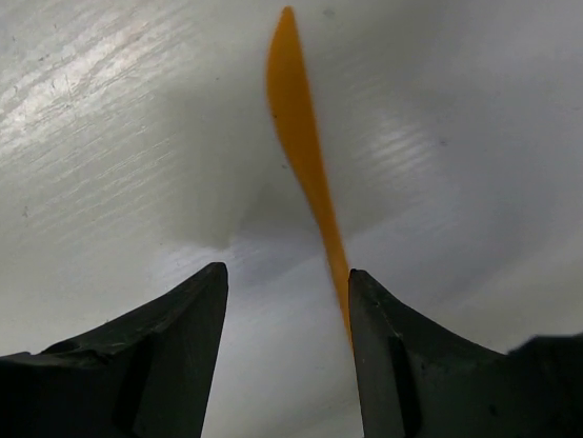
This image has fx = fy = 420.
Q1. What distance is the orange plastic knife at (302, 151) from the camera at?
A1. 14.9 cm.

Q2. How far into the scene is the spot at pixel (274, 168), counting from the camera?
A2. 15.1 cm.

Q3. Camera distance of the spot at pixel (314, 405)?
A3. 20.6 cm.

